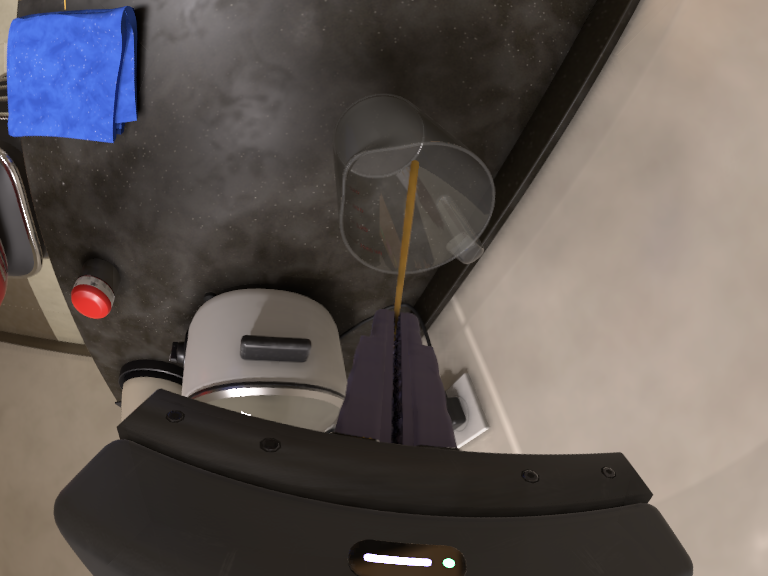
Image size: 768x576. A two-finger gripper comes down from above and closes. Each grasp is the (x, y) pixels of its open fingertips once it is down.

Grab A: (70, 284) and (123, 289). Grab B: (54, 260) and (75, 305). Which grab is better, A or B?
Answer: A

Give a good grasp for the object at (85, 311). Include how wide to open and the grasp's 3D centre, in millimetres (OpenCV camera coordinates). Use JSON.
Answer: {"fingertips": [[70, 275], [120, 300]], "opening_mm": 81, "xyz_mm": [-379, 0, 344]}

